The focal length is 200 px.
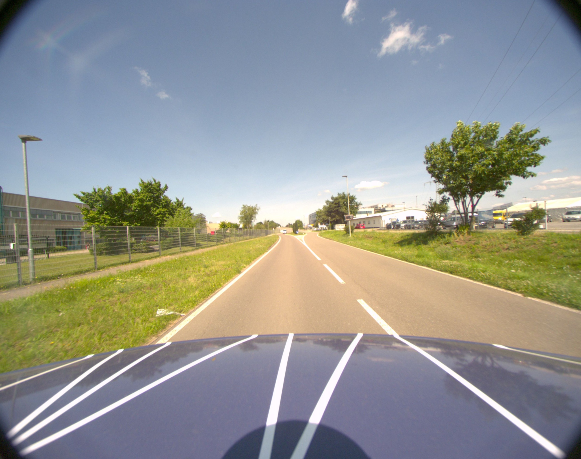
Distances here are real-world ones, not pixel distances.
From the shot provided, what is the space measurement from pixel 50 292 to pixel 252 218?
45.6 meters

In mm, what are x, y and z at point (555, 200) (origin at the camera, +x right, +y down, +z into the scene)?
(46705, -5515, 36128)

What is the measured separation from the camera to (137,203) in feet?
67.8

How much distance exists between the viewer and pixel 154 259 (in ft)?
42.7

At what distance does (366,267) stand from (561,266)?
5768 millimetres

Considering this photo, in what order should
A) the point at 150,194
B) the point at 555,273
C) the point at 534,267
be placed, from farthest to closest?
1. the point at 150,194
2. the point at 534,267
3. the point at 555,273

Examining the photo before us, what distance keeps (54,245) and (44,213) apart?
156 ft

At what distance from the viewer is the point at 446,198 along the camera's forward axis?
1161cm

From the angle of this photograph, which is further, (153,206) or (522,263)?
(153,206)

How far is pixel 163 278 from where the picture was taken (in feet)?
25.5

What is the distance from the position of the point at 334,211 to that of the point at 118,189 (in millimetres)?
51701

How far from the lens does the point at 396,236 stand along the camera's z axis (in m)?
18.3

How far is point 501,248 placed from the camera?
8792mm

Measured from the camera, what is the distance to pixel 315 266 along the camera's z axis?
9140mm

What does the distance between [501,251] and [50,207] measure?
62.5 meters

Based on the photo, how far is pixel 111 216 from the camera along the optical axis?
21178 millimetres

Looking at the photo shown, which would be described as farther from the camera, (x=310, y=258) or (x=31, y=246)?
(x=310, y=258)

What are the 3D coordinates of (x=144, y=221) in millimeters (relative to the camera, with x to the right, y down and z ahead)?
(-16437, -1126, 22799)

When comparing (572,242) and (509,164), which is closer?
(572,242)

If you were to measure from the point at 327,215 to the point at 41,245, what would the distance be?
59.6m

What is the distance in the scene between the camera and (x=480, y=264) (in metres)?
8.41

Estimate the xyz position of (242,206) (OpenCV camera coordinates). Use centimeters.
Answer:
(-1285, -652, 5343)

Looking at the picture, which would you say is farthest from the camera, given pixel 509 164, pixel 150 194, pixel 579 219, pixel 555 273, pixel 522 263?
pixel 579 219
